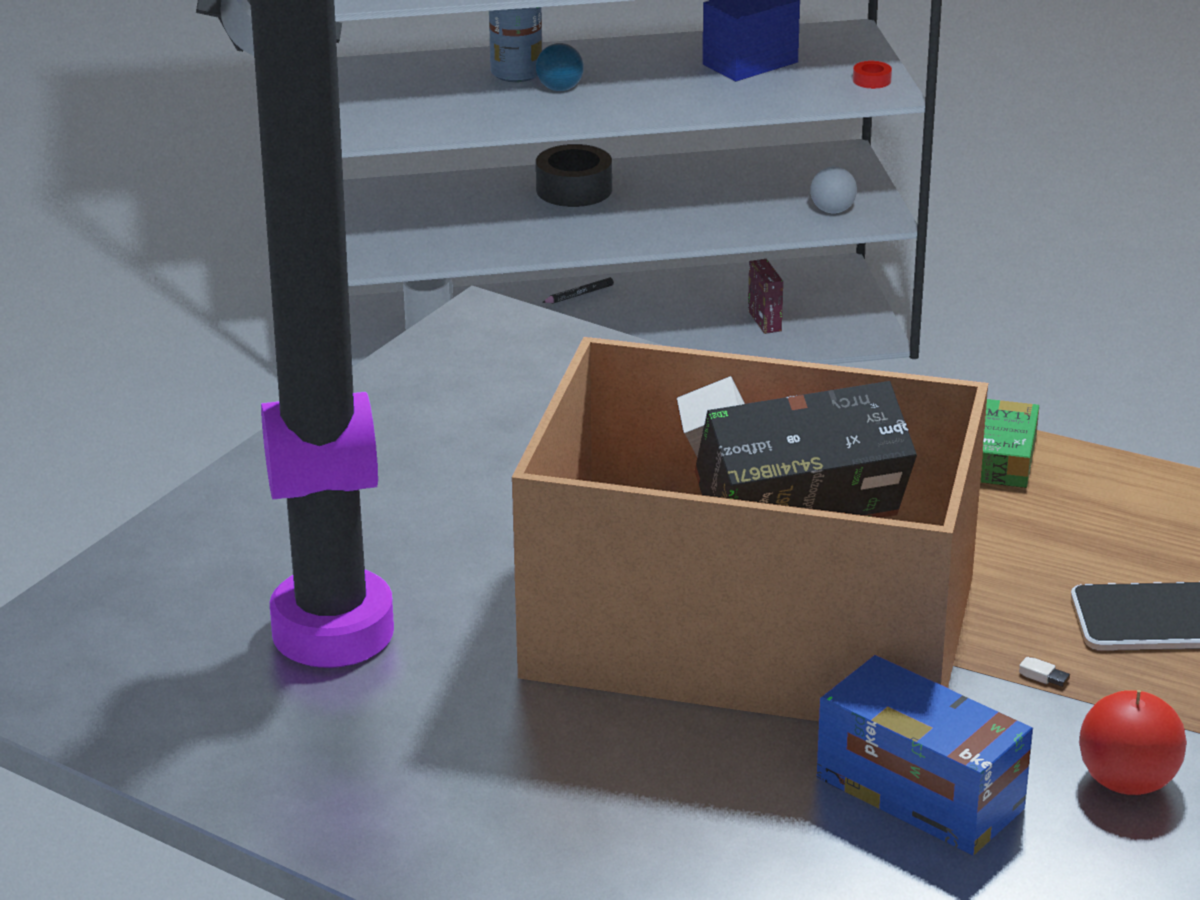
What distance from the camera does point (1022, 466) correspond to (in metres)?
2.065

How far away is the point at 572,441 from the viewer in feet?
6.291

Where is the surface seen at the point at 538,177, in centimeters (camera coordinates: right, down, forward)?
(-8.9, -39.6, 380.4)

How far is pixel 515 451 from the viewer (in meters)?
2.130

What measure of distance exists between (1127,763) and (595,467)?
0.485 meters

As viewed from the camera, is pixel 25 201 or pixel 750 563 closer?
pixel 750 563

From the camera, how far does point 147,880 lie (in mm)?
2858

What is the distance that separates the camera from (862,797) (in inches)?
68.76

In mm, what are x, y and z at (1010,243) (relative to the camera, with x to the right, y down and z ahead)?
(648, -326, 4128)

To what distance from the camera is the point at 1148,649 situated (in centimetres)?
189.0

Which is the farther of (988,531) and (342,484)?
(988,531)

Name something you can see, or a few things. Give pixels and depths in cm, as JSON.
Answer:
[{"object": "box", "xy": [924, 753], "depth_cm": 169.0}]

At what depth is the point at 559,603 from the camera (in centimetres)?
182.3

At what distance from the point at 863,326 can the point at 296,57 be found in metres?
2.358

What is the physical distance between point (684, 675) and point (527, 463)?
18.8 centimetres

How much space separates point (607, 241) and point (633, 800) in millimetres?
2017

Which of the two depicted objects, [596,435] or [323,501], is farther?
[596,435]

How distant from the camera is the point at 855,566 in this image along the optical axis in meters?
1.747
